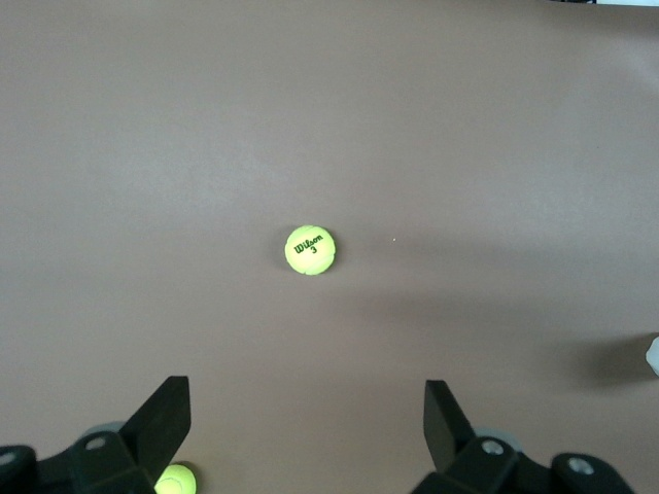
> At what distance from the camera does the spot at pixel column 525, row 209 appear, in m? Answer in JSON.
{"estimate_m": 0.583}
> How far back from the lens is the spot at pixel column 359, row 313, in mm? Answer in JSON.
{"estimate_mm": 599}
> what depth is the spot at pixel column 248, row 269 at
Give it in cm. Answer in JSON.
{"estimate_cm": 59.2}
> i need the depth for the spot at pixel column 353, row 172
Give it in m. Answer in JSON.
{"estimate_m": 0.578}
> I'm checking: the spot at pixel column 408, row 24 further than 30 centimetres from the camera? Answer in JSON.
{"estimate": true}
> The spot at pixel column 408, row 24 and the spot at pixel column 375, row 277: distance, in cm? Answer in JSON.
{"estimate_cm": 36.3}
